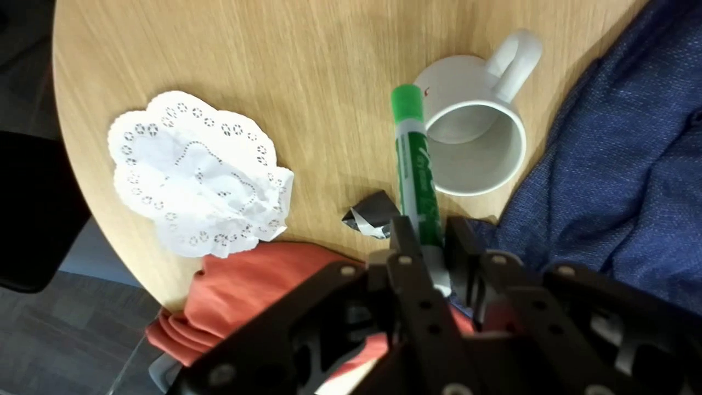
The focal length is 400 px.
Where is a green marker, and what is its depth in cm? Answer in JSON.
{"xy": [418, 193], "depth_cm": 17.9}
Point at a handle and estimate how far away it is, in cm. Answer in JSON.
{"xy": [510, 65], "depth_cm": 29.8}
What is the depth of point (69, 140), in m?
0.475
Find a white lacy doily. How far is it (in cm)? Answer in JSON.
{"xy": [201, 180], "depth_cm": 46.4}
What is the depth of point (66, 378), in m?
2.046
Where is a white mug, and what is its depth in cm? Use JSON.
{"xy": [469, 85], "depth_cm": 31.2}
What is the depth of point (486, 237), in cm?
47.2
